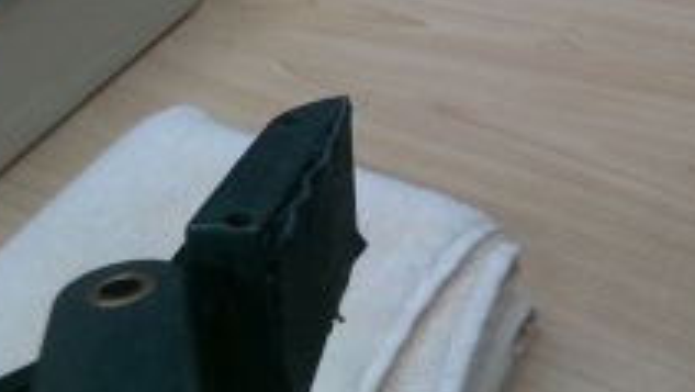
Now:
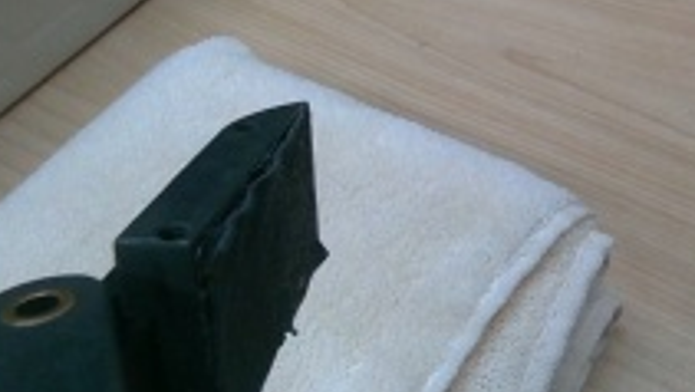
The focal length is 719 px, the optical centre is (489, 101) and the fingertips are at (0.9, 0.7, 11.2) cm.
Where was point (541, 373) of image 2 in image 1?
[461, 357]
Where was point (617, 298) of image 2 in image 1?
[531, 302]
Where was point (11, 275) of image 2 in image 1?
[4, 316]
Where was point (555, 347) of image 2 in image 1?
[472, 336]
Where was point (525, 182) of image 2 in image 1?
[444, 206]
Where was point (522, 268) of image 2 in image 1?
[442, 274]
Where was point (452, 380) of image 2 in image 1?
[388, 370]
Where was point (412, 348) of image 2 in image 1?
[354, 346]
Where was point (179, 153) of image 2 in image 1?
[149, 203]
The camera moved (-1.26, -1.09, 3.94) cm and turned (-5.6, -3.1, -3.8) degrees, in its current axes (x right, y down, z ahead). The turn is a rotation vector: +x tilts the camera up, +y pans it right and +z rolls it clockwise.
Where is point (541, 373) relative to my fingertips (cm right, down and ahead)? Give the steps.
In image 1: (461, 357)
Lens distortion: small
Without the rotation = (461, 357) rotated by (5.6, 3.1, 3.8) degrees = (486, 279)
Shift in y = 279 - 373 = -94 px
Pixels from centre = 279 - 101 = 178 px
Depth = (focal length * move down - pixels from centre * move ahead) / shift = (719 * (-1.09) - 178 * 3.94) / (-94) = (-783.71 - 701.32) / (-94) = -1485.03 / (-94) = 15.8 cm
Right of the camera = (x - centre x) * depth / focal length = (541 - 489) * 15.8 / 719 = 1.1 cm
Down from the camera = (y - centre y) * depth / focal length = (373 - 101) * 15.8 / 719 = 6.0 cm
From the fingertips = (right, down, depth) - fingertips = (1.1, 6.0, 15.8) - (0.9, 0.7, 11.2) = (0.2, 5.3, 4.6) cm
Between the fingers? no
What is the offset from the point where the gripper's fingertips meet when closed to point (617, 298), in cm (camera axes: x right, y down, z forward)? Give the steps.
In image 1: (531, 302)
Lens distortion: small
Without the rotation = (531, 302) rotated by (5.6, 3.1, 3.8) degrees = (558, 232)
Shift in y = 232 - 298 = -66 px
Pixels from centre = 232 - 101 = 131 px
Depth = (focal length * move down - pixels from centre * move ahead) / shift = (719 * (-1.09) - 131 * 3.94) / (-66) = (-783.71 - 516.14) / (-66) = -1299.85 / (-66) = 19.7 cm
Right of the camera = (x - centre x) * depth / focal length = (617 - 489) * 19.7 / 719 = 3.5 cm
Down from the camera = (y - centre y) * depth / focal length = (298 - 101) * 19.7 / 719 = 5.4 cm
From the fingertips = (right, down, depth) - fingertips = (3.5, 5.4, 19.7) - (0.9, 0.7, 11.2) = (2.6, 4.7, 8.5) cm
Between the fingers? no
